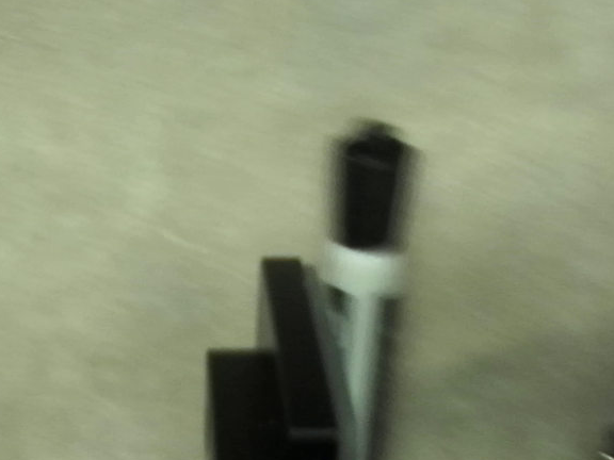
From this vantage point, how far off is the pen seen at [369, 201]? 263 millimeters
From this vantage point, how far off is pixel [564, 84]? 273 millimeters
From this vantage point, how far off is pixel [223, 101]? 266 millimeters
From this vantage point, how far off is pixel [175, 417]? 301 millimeters
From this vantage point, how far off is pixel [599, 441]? 316 millimeters
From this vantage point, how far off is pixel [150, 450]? 304 millimeters
